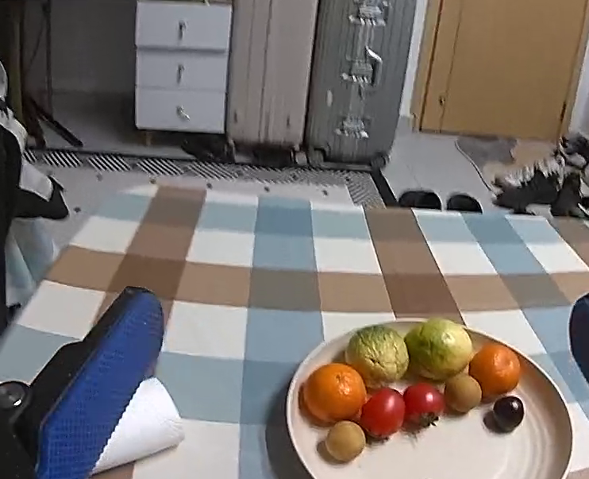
The estimated distance from the surface at (1, 184) to the surface at (325, 110) is 1.60 m.
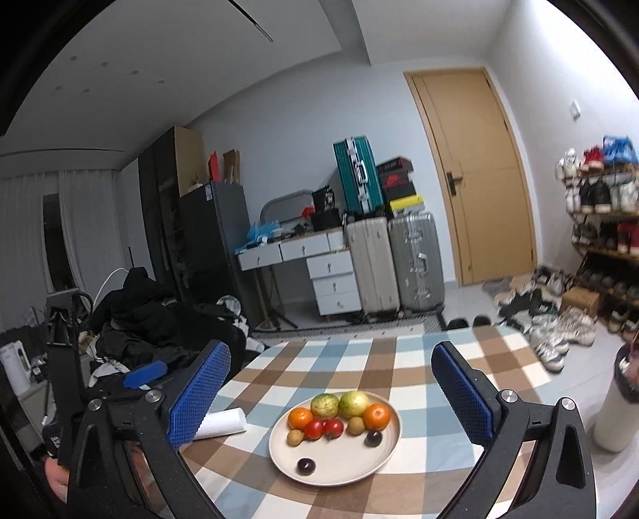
The estimated distance from the surface at (509, 165) to the surface at (419, 386) is 2.54 m.
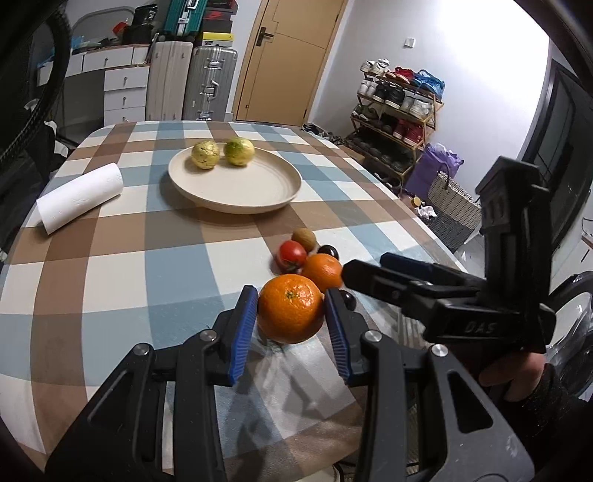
The estimated distance from the surface at (431, 175) to the surface at (423, 166) is 0.11 m.
